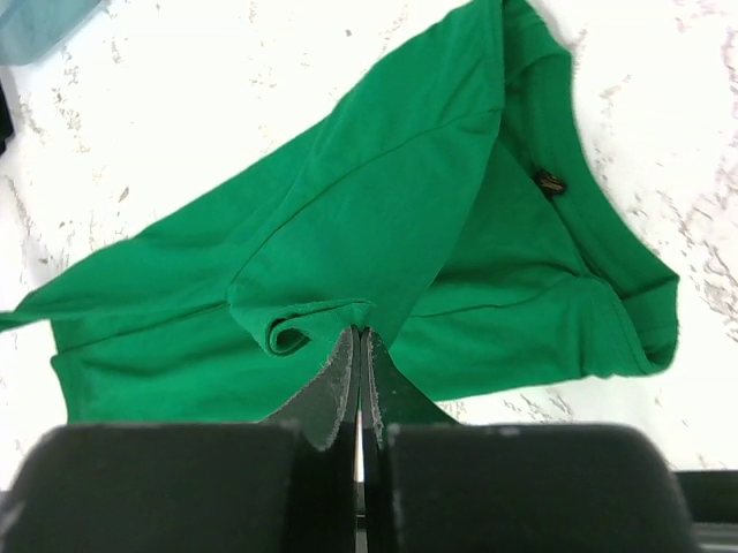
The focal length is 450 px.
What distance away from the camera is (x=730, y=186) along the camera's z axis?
212 millimetres

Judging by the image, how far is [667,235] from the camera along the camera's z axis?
0.744ft

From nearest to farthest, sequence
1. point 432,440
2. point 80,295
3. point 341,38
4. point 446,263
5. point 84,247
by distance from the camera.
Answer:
point 432,440
point 446,263
point 341,38
point 80,295
point 84,247

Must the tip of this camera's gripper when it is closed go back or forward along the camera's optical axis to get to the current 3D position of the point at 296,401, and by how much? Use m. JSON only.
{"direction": "back", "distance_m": 0.060}

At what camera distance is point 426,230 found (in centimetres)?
27.1

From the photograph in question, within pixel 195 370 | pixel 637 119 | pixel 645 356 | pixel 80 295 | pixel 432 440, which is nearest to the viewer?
pixel 432 440

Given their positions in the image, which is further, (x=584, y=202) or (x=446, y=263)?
(x=446, y=263)

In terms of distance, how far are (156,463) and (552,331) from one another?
239 mm

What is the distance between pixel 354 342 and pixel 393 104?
19.1 cm

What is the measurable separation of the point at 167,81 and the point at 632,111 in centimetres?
37.1

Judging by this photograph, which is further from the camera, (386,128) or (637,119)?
(386,128)

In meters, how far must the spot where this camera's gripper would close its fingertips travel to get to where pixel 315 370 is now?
0.207

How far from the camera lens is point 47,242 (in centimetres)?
53.3

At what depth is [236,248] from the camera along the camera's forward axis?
360 millimetres

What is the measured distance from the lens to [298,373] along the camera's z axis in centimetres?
35.4

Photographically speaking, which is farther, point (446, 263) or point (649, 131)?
point (446, 263)

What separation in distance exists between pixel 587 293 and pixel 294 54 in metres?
0.260

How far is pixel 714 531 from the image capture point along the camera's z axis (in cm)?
22.9

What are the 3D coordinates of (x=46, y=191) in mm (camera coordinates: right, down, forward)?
(-376, -101, 524)

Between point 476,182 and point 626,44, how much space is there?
0.100 metres

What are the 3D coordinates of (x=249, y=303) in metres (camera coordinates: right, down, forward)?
(-0.085, 0.019, 0.326)

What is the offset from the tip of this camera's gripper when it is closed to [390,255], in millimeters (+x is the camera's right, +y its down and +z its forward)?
(16, -35, 129)

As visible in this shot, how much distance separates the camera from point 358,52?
30.4cm

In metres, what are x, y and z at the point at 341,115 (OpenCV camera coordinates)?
(-0.016, -0.103, 0.286)

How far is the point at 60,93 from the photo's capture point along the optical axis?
0.489 m

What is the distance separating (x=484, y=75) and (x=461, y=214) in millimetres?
78

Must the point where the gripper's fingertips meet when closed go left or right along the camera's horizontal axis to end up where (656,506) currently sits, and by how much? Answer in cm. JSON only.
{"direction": "right", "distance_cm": 2.1}
